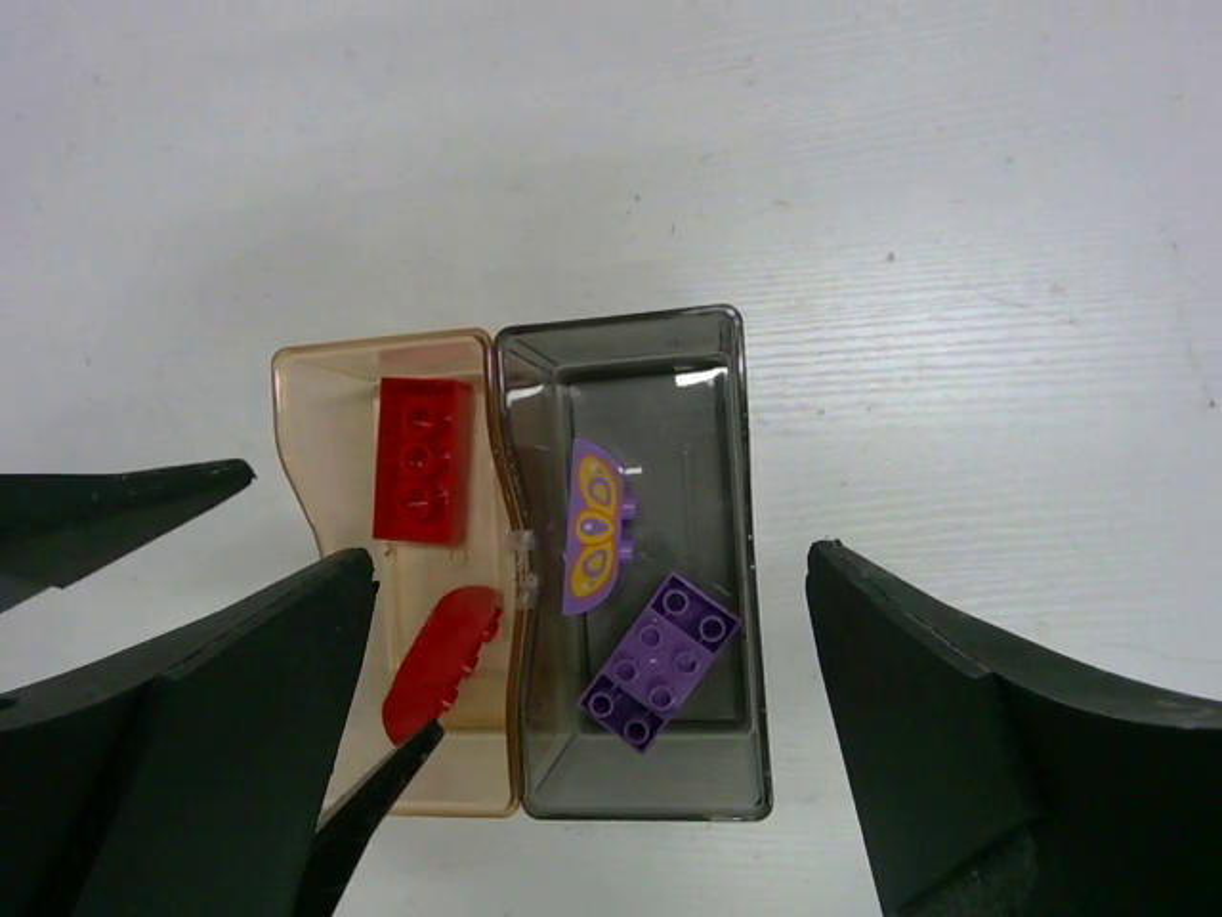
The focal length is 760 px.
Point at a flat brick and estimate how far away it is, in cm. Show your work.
Pixel: (424, 461)
Edge pixels: (418, 545), (427, 379)
Apparent span = √((427 − 418)² + (545 − 379)²) = 166 px
Real span ≈ 6.4 cm
Depth = focal length × real span ÷ apparent span = 760 × 6.4 ÷ 166 = 29.3 cm
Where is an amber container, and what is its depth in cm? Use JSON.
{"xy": [308, 392], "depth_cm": 26.8}
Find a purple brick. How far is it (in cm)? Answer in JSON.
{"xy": [659, 677], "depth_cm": 27.6}
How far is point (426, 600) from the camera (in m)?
0.315
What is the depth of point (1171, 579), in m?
0.270
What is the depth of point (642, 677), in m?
0.277
